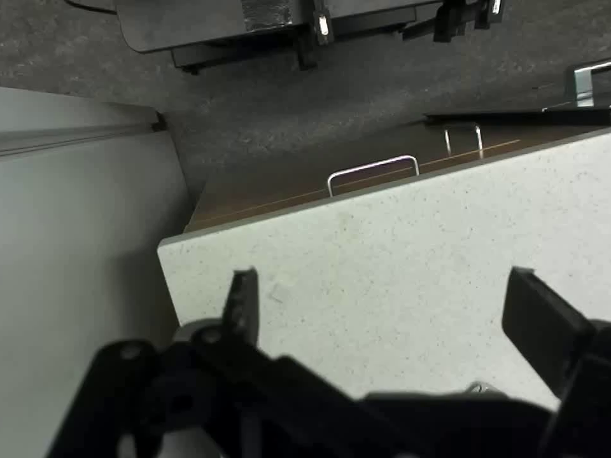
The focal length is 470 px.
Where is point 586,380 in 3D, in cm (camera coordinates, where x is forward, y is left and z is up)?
(9.3, -5.5, -3.0)

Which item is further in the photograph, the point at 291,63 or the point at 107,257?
the point at 291,63

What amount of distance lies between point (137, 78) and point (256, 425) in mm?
1343

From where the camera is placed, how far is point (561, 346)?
0.129m

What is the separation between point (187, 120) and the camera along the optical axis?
4.303 feet

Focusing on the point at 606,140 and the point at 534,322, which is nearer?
the point at 534,322

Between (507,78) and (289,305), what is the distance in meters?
1.267

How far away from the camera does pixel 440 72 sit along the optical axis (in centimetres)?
138.2

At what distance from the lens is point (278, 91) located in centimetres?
132.8

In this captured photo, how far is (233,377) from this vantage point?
9.6 cm

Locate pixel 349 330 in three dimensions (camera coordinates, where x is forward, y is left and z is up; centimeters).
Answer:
(44.9, -4.2, -9.7)

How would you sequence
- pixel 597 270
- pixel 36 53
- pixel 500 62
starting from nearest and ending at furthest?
1. pixel 597 270
2. pixel 36 53
3. pixel 500 62

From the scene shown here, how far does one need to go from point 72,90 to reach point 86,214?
903 millimetres

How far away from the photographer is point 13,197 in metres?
0.395

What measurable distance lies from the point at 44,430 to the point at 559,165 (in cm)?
48.3

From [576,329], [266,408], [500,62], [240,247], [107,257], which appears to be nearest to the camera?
[266,408]

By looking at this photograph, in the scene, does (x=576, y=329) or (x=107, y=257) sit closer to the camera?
(x=576, y=329)

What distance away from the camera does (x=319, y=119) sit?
1359mm

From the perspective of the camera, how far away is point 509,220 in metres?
0.447

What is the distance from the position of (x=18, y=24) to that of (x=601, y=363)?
150.0cm

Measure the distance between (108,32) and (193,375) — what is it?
136.3cm

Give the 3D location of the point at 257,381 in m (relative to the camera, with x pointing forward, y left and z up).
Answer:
(0.091, 0.009, -0.030)

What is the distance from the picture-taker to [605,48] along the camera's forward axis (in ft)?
4.732
